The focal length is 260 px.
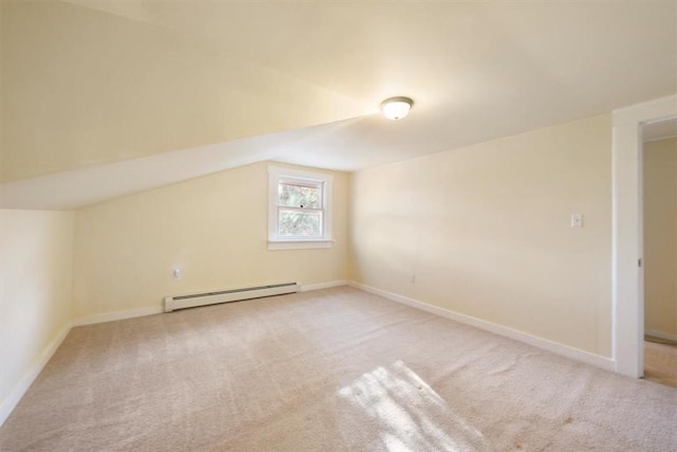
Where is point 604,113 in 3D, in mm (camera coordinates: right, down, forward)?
(2163, -912, 2152)

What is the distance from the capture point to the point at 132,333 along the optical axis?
8.56 ft

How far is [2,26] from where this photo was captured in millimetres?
1047

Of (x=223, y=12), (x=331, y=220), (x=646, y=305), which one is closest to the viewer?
(x=223, y=12)

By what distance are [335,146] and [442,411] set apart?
2.68m

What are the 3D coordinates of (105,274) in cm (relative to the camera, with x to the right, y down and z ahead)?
(-259, 54, 294)

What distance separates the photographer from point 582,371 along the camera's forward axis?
6.85 feet

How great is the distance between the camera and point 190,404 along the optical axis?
1.62 metres

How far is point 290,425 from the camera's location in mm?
1471

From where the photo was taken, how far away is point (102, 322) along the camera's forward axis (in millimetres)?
2887

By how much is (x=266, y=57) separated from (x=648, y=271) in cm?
433

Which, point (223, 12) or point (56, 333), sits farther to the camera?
point (56, 333)

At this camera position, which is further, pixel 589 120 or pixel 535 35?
pixel 589 120

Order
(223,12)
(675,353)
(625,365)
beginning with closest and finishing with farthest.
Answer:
1. (223,12)
2. (625,365)
3. (675,353)

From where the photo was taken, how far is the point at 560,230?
239 centimetres

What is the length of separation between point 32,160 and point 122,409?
4.69 ft

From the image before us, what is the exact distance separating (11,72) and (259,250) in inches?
120

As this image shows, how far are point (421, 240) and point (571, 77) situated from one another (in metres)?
2.27

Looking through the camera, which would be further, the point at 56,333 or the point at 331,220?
the point at 331,220

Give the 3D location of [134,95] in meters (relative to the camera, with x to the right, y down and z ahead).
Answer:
(-1.02, -0.65, 1.33)

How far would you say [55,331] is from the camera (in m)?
2.36

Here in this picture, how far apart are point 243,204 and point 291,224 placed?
84 centimetres

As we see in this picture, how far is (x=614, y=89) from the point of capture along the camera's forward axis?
1.79 meters
